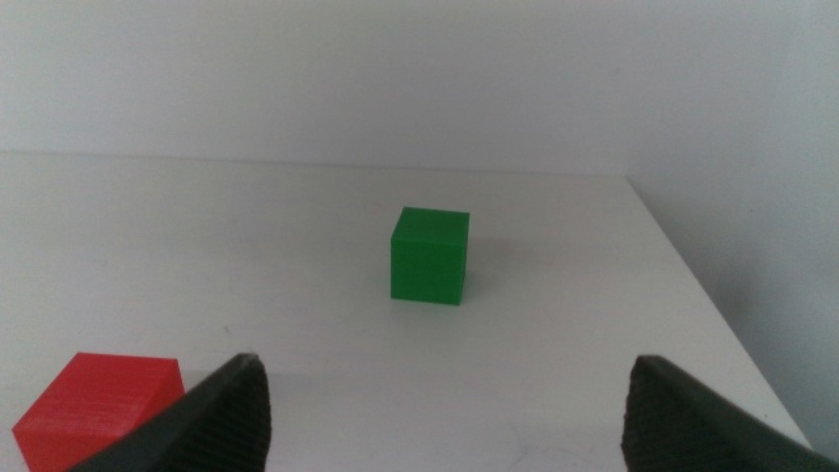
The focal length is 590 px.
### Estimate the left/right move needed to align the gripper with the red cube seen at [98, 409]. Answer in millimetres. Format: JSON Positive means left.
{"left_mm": 151}

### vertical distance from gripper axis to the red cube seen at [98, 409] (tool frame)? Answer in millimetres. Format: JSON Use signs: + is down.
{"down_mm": 95}

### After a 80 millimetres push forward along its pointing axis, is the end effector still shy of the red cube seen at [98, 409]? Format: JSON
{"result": true}

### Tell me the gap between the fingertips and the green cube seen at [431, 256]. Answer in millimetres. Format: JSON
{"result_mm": 294}

